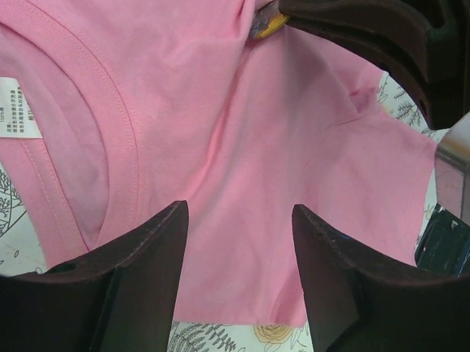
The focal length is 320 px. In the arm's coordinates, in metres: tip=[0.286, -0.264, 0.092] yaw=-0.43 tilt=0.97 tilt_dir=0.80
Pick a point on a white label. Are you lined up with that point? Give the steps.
White label: at (10, 115)
Where the gripper would land, going straight down: (196, 199)
Offset right in the image ~ -0.102 m
Offset up in the image ~ 0.046 m
Image right, in the arm's axes = (cos(yaw), sin(yaw)) = (cos(-0.43), sin(-0.43)) = (0.909, -0.417)
Image up, in the arm's axes = (-sin(yaw), cos(yaw)) = (0.417, 0.909)
Move = offset right * image right + offset up * image up = -0.102 * (0.909, -0.417) + 0.046 * (0.417, 0.909) = (-0.074, 0.084) m
Target = tip + move = (0.286, -0.264) + (-0.074, 0.084) = (0.212, -0.180) m
Distance to move = sqrt((-0.074)**2 + 0.084**2) = 0.112 m
Lined up (within 0.02 m)? 0.112 >= 0.02, so no
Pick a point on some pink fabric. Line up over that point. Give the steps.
Pink fabric: at (160, 109)
Where the gripper would land, going straight down: (196, 199)
Offset right in the image ~ -0.025 m
Offset up in the image ~ 0.056 m
Image right, in the arm's axes = (cos(yaw), sin(yaw)) = (cos(-0.43), sin(-0.43)) = (0.909, -0.417)
Image up, in the arm's axes = (-sin(yaw), cos(yaw)) = (0.417, 0.909)
Move = offset right * image right + offset up * image up = -0.025 * (0.909, -0.417) + 0.056 * (0.417, 0.909) = (0.001, 0.061) m
Target = tip + move = (0.286, -0.264) + (0.001, 0.061) = (0.287, -0.203) m
Distance to move = sqrt(0.001**2 + 0.061**2) = 0.061 m
Lined up to begin with (within 0.02 m)? 0.061 >= 0.02, so no
